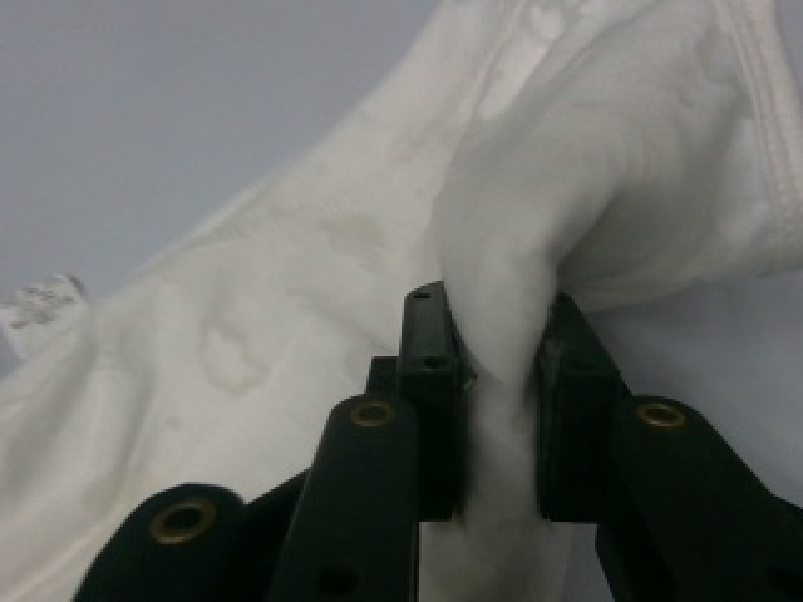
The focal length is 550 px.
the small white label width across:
0.024m.
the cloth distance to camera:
0.093m.
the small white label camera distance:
0.157m.
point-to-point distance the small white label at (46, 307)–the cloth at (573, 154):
0.152m.
